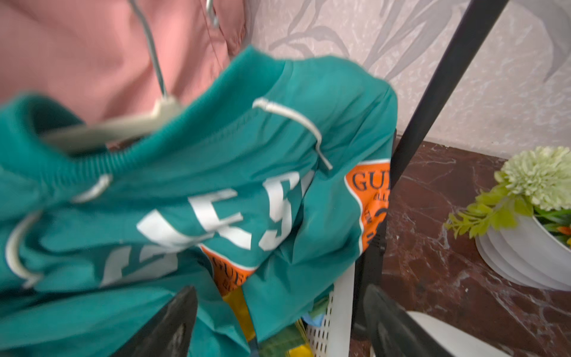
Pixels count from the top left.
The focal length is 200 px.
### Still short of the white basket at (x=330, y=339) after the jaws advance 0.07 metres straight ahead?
no

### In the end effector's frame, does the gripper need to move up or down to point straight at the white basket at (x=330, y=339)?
down

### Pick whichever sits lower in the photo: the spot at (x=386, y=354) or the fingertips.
the spot at (x=386, y=354)

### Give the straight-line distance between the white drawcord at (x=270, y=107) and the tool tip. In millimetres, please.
101 millimetres

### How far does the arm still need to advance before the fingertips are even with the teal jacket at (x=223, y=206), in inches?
2.2 inches

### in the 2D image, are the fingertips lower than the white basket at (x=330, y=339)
no

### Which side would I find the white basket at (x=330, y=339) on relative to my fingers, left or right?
right

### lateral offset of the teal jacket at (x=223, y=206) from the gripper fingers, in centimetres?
4.1 centimetres to the left

